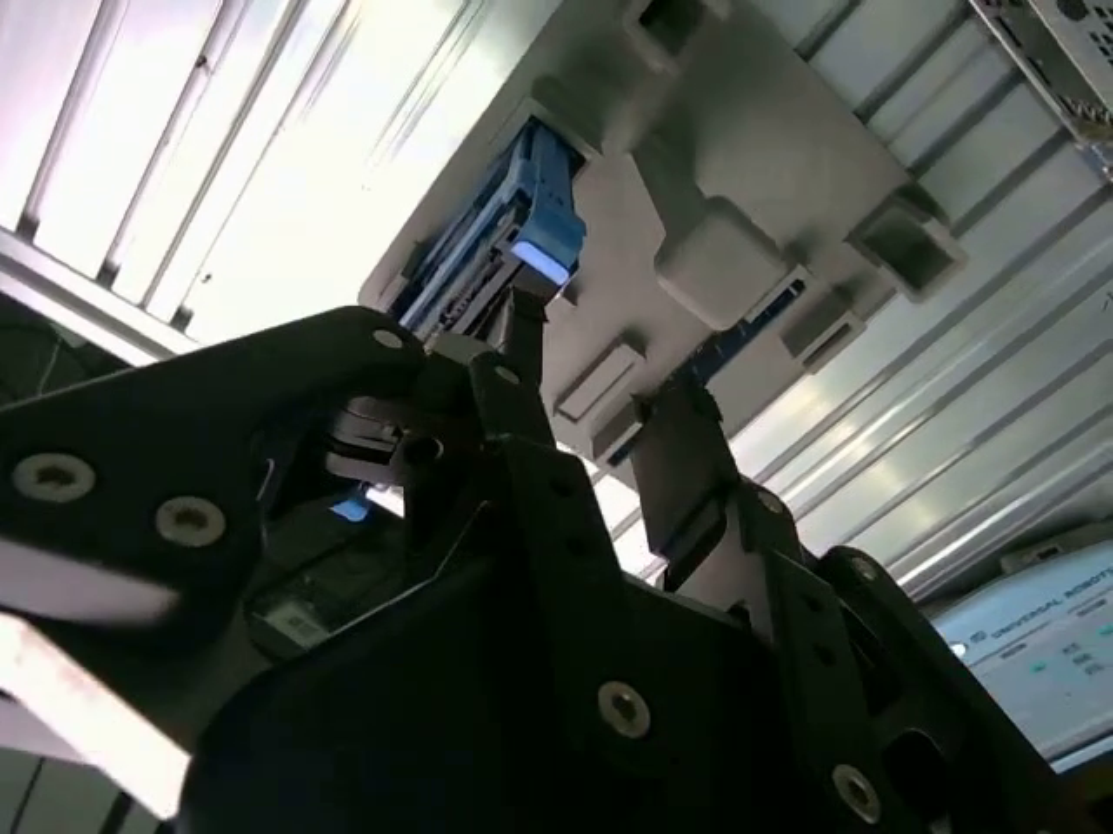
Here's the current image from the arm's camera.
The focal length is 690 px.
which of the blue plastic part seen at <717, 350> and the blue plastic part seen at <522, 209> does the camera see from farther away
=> the blue plastic part seen at <717, 350>
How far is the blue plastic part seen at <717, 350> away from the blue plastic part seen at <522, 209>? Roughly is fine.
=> 0.18 m
